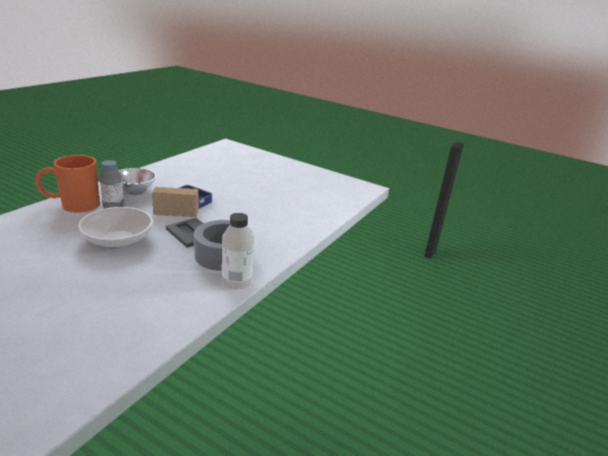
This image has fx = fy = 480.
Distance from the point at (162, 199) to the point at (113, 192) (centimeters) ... 11
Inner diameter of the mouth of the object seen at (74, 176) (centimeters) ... 7
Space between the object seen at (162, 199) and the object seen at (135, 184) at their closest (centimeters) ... 6
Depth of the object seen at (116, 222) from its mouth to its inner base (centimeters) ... 3
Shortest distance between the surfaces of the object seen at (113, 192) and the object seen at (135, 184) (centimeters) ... 1
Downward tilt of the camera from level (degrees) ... 28
